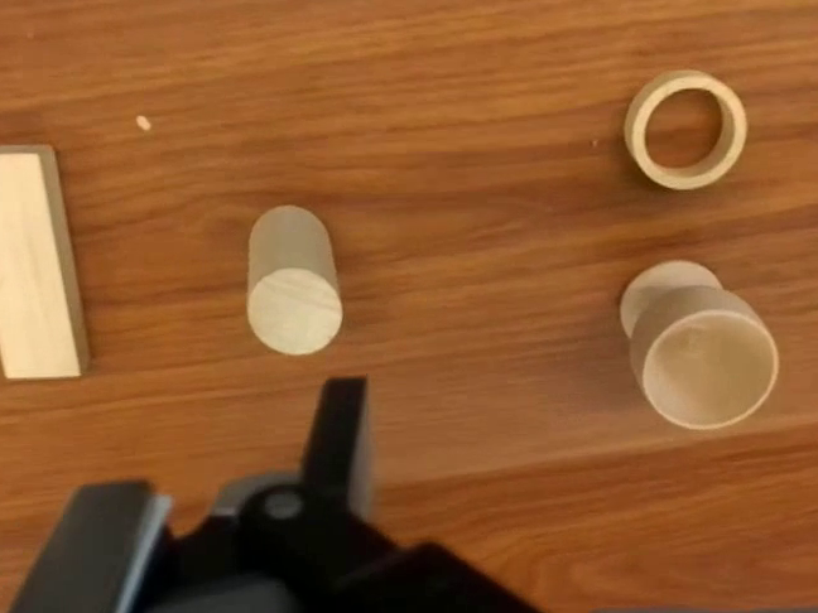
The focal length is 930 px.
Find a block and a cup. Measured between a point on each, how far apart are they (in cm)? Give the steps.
Block: at (23, 265), depth ≈ 35.5 cm
Cup: at (707, 366), depth ≈ 34.0 cm
Gap in the image plane ≈ 26.1 cm
Depth gap = 35.5 - 34.0 = 1.5 cm
Straight-line distance = sqrt(gap in the image plane^2 + depth gap^2) = sqrt(26.1^2 + 1.5^2) = 26.1 cm
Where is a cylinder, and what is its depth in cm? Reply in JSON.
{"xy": [294, 284], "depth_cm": 31.0}
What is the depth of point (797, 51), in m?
0.349
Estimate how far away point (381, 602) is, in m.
0.092
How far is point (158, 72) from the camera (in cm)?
34.7
